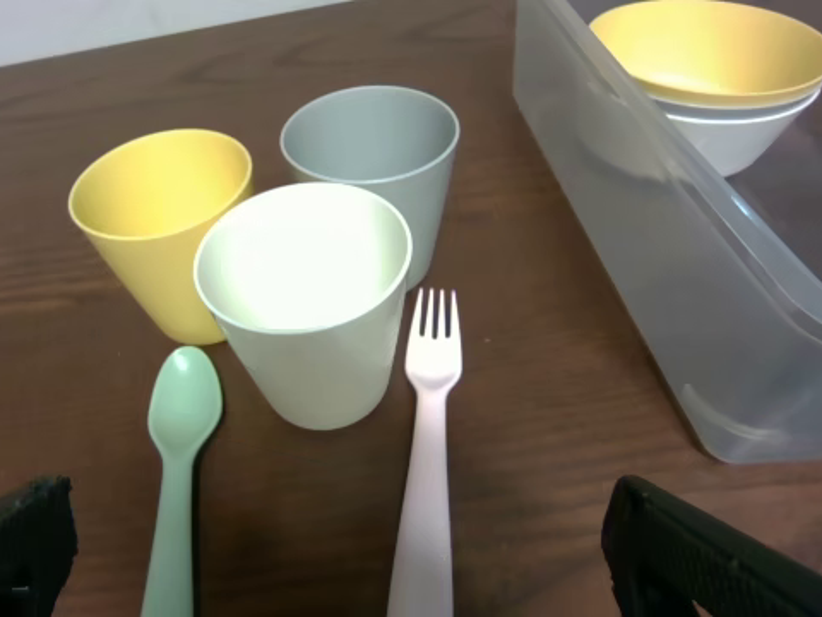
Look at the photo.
distance camera to the yellow bowl at 713,53: 33.0 cm
distance camera to the spoon: 24.8 cm
distance camera to the container at 740,256: 16.3 cm
lateral move to align with the yellow bowl at 713,53: Right by 23.0 cm
the spoon lateral offset from jaws: Left by 6.5 cm
gripper line-up move for the container at 740,256: Right by 12.2 cm; up by 1.5 cm
